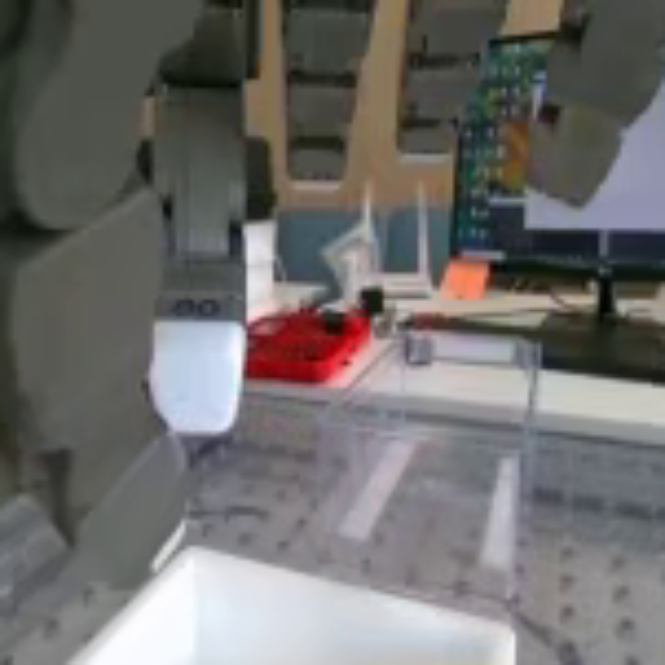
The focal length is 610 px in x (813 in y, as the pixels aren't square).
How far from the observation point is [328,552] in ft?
1.08

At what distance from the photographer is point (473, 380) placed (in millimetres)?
463

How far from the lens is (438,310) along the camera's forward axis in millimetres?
1278

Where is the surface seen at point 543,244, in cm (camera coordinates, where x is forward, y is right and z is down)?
(108.8, 37.2, -11.6)

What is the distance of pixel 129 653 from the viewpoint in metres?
0.17

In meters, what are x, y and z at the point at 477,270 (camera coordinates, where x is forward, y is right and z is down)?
(1.129, 0.266, -0.084)

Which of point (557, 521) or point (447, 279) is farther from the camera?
point (447, 279)

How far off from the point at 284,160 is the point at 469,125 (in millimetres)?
2004

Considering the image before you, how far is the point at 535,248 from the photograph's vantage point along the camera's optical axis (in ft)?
3.59

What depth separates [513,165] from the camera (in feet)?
3.65

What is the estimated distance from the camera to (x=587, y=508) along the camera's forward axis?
14.79 inches

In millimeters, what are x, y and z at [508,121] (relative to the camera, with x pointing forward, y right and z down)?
(1117, 317, -287)

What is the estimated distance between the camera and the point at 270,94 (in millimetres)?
3054

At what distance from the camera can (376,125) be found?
286.2 cm

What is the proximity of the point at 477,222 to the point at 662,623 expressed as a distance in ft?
2.98

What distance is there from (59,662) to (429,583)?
0.579 ft

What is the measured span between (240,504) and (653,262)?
876 mm

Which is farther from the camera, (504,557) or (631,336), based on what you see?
(631,336)

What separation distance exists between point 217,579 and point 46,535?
0.20 m

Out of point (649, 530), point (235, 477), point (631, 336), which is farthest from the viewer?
point (631, 336)

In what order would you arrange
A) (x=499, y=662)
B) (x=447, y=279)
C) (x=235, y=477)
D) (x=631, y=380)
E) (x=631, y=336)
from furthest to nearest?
(x=447, y=279) → (x=631, y=336) → (x=631, y=380) → (x=235, y=477) → (x=499, y=662)

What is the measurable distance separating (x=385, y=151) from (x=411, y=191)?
194 millimetres

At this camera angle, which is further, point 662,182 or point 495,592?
point 662,182
